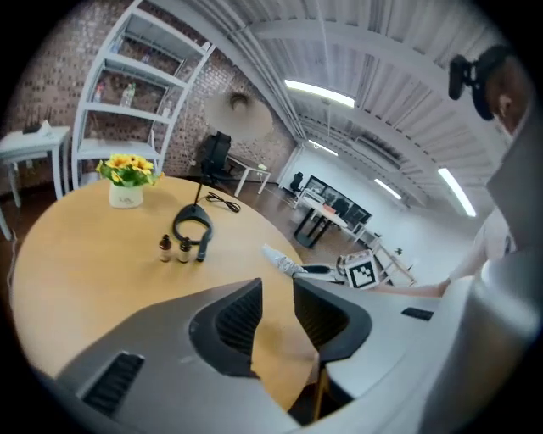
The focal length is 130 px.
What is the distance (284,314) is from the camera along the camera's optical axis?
0.998ft

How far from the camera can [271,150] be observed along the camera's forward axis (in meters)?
4.312

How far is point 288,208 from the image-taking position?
13.720 ft

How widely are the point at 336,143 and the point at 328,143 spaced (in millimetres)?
679

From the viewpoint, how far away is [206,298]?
6.2 centimetres

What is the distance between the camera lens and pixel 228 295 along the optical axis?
0.068m

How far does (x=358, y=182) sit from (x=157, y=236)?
6.261 m

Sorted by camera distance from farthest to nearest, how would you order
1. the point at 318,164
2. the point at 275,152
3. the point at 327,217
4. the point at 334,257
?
the point at 318,164, the point at 275,152, the point at 334,257, the point at 327,217

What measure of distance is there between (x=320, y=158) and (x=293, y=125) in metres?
1.934

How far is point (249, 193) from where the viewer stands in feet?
11.404

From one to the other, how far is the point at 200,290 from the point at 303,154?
6.232 m

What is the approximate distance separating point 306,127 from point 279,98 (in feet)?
5.647

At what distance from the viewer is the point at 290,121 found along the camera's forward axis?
385.7cm

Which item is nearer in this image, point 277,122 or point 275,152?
point 277,122

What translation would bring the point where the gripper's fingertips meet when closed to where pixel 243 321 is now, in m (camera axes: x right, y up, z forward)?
(-0.030, -0.022, -0.039)

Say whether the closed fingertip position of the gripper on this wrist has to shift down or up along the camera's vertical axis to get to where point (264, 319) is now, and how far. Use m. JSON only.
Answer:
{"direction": "down", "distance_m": 0.216}

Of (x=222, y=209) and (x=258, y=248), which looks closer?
(x=258, y=248)

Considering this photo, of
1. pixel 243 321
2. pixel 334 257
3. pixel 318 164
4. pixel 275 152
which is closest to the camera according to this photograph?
pixel 243 321

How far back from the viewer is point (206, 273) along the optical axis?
0.302 m

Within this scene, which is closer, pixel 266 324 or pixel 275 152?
pixel 266 324

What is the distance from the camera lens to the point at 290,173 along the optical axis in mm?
5919

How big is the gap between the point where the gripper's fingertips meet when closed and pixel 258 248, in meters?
0.413

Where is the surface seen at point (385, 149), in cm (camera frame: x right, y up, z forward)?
(303.6, 174.3, 263.5)

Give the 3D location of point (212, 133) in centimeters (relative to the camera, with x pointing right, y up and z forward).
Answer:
(-121.9, 156.4, 213.0)

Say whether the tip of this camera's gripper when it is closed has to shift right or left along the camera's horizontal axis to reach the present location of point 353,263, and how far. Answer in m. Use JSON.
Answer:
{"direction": "right", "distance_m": 0.161}

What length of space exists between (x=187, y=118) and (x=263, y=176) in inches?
141.36

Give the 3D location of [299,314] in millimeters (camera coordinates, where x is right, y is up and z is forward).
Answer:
(20, -82, 86)
